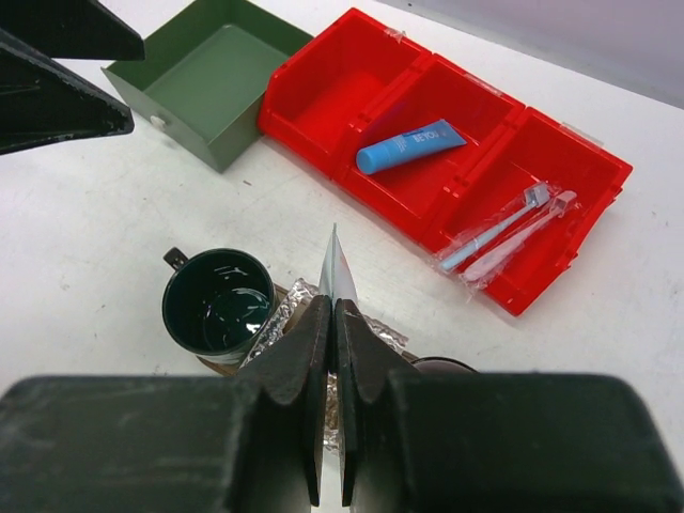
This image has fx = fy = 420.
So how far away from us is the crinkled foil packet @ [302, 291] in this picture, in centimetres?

33.2 centimetres

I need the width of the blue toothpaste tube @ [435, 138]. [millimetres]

30 millimetres

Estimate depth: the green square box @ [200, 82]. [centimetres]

56.5 centimetres

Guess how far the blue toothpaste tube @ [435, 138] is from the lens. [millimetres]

474 millimetres

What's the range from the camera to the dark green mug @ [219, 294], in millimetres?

405 millimetres

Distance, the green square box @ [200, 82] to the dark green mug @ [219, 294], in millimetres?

322 millimetres

